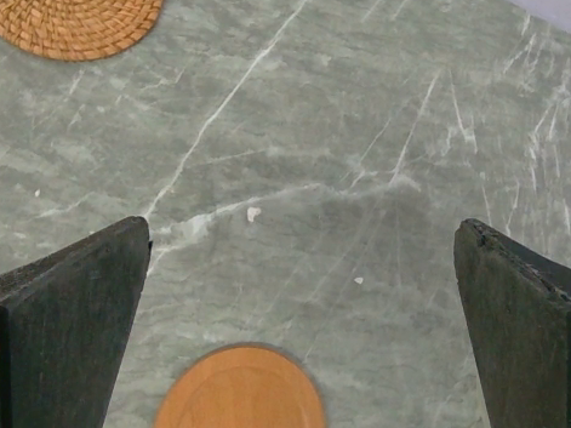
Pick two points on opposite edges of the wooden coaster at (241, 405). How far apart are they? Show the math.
Physical size ≈ 8.3 cm
Edges: (163, 401), (320, 401)
Size in the image = 320 - 163 = 157 px
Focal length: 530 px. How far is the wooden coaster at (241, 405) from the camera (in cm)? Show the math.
Distance from the camera = focal length × physical size / size in the image = 530 × 8.3 / 157 = 28.0 cm
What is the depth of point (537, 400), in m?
0.09
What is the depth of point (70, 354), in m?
0.10
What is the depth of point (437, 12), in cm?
41.4
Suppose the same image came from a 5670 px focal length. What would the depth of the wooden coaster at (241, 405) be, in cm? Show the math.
Distance from the camera = focal length × physical size / size in the image = 5670 × 8.3 / 157 = 299.8 cm
